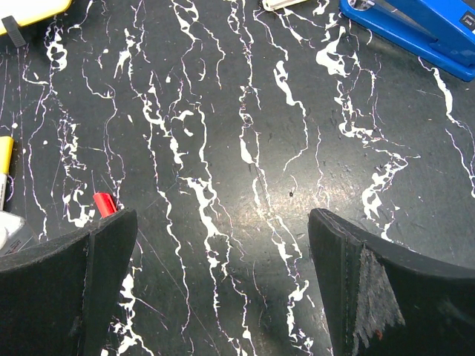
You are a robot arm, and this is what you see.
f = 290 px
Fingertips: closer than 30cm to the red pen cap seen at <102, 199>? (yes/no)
Yes.

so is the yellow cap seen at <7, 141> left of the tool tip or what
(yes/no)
Yes.

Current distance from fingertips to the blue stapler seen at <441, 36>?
From the fingertips, the distance to the blue stapler seen at <441, 36> comes to 26.4cm.

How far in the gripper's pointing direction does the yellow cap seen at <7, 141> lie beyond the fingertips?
The forward offset of the yellow cap seen at <7, 141> from the gripper's fingertips along the gripper's axis is 16.0cm.

